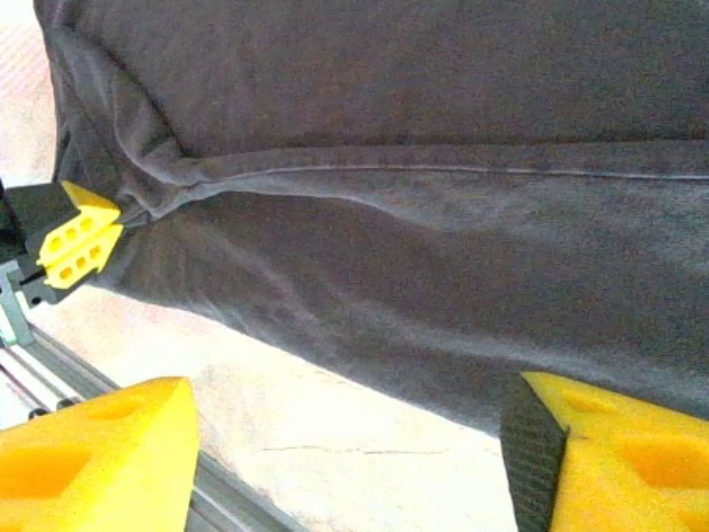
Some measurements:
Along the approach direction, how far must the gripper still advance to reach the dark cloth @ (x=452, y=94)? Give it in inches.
Still 6.6 in.
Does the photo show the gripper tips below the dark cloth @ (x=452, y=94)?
Yes.
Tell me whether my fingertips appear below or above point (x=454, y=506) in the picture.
In the picture, the fingertips are above point (x=454, y=506).
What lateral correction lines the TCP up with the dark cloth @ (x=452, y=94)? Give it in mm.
For the dark cloth @ (x=452, y=94): 43 mm right.
